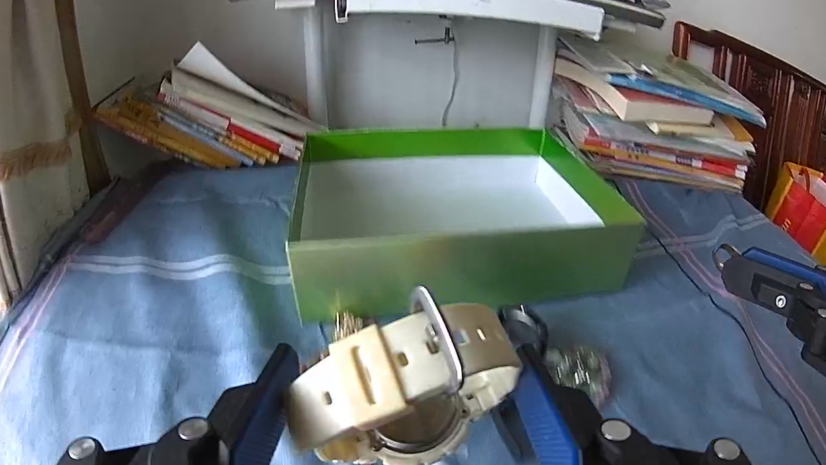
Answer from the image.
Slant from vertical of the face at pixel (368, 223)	86°
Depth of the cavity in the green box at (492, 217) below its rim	6.9 cm
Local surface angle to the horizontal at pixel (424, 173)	49°
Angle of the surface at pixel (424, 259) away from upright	1°
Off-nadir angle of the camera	55°
